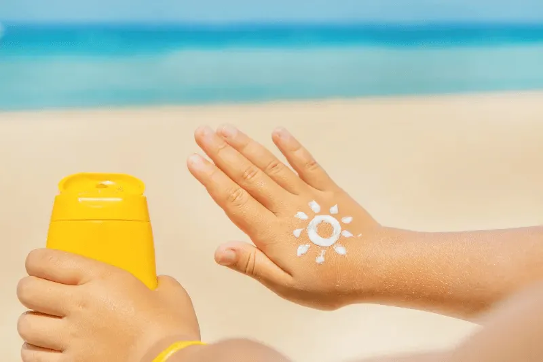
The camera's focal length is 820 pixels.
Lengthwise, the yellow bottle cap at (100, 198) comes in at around 0.053 m.
